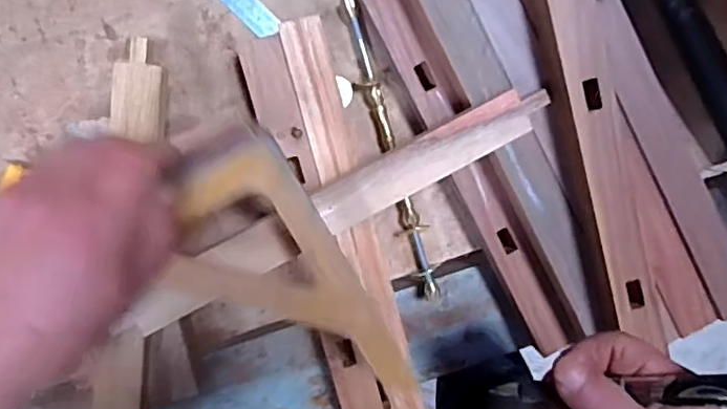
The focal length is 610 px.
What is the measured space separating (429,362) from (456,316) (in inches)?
1.72

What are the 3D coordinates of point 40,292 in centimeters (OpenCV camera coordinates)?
(-14.5, 3.9, 28.2)

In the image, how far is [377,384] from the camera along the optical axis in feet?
1.500

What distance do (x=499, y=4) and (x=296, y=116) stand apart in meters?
0.157

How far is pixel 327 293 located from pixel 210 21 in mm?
226

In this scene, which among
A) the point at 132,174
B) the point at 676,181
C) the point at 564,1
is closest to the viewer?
the point at 132,174

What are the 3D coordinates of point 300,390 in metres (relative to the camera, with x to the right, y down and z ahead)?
(-0.050, 0.149, 0.496)

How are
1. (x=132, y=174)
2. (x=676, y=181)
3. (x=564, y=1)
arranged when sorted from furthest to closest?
(x=676, y=181) → (x=564, y=1) → (x=132, y=174)

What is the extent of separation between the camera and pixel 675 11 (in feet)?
1.368

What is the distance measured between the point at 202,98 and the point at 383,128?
134 mm

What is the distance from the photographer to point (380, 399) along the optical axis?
45.8 centimetres

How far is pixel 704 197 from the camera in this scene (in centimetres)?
42.1

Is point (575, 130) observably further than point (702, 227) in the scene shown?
No

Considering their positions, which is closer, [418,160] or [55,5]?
[418,160]

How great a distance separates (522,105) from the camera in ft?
1.281

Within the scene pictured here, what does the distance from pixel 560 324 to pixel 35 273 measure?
0.350 metres

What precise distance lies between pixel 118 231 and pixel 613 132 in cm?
29.8

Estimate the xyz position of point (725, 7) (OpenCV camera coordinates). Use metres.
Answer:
(0.280, -0.152, 0.459)

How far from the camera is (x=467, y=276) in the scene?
49.1 centimetres

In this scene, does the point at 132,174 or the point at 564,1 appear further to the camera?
the point at 564,1

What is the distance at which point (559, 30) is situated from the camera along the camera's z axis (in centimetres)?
37.5

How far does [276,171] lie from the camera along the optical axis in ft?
1.131

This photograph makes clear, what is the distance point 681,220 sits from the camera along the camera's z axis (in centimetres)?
42.8
